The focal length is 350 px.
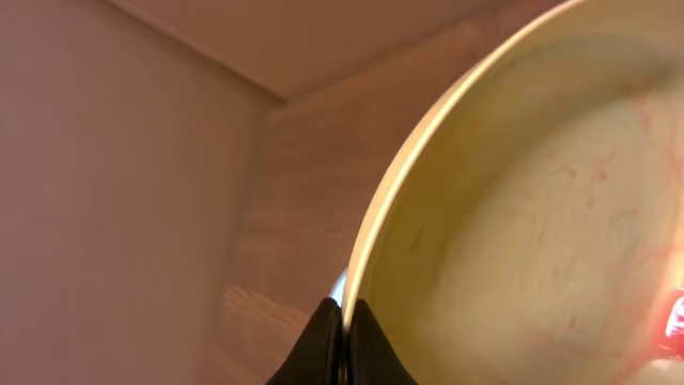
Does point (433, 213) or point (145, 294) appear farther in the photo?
point (145, 294)

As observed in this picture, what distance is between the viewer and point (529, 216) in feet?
0.377

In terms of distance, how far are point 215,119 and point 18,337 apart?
456mm

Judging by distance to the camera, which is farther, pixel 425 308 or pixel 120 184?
pixel 120 184

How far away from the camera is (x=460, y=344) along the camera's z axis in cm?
11.4

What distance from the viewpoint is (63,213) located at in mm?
533

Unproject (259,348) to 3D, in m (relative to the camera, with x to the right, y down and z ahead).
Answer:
(-0.130, 0.238, 0.532)

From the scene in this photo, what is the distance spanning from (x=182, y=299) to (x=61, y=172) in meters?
0.285

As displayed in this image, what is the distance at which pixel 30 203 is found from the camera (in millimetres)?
511

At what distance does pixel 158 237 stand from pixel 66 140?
0.207 metres

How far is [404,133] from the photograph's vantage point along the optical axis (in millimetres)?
431

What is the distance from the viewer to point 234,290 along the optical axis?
0.655m

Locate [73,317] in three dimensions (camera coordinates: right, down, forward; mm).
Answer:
(-420, 192, 533)

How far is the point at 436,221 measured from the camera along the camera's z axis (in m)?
0.105

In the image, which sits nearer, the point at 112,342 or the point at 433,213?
the point at 433,213

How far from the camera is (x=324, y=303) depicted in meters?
0.090

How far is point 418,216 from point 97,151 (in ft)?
2.080
